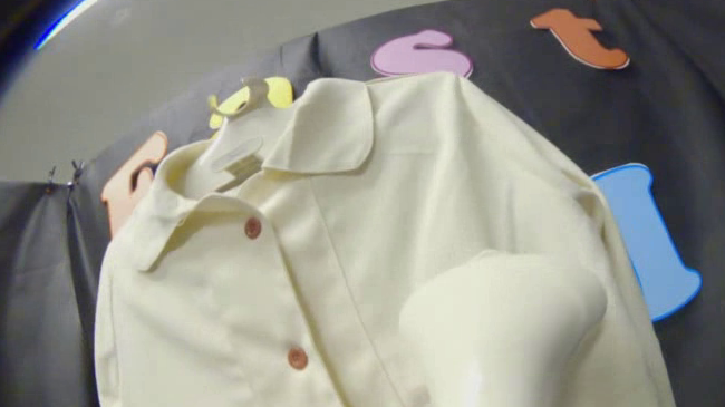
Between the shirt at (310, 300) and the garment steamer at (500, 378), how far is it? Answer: around 0.131 meters
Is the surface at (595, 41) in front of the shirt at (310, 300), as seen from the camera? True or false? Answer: false
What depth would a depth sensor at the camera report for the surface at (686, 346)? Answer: around 0.354 meters
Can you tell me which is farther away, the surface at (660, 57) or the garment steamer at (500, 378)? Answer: the surface at (660, 57)
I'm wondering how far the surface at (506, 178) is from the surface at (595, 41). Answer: around 0.751 meters
